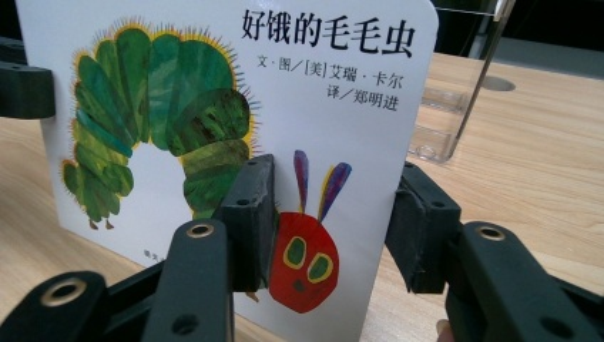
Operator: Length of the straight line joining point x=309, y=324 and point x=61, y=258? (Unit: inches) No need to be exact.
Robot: I get 6 in.
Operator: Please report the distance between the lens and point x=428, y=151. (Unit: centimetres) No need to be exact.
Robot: 25 cm or so.
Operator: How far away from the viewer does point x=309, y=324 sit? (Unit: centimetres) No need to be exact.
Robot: About 11 cm.
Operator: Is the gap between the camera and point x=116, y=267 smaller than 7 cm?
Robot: No
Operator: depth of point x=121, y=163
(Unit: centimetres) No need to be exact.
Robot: Maybe 14 cm.
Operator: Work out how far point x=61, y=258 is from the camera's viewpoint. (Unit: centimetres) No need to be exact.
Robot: Roughly 17 cm from the viewpoint.
